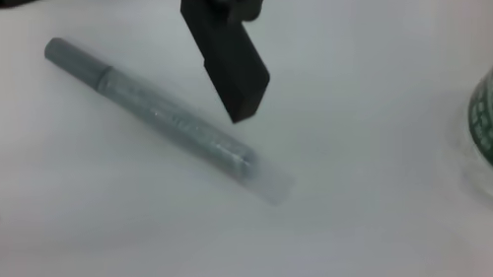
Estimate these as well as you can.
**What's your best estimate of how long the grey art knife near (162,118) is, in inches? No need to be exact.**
Roughly 5in.

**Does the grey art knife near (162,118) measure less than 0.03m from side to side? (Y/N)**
Y.

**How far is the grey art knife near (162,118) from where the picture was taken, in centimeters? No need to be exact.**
Roughly 26cm.

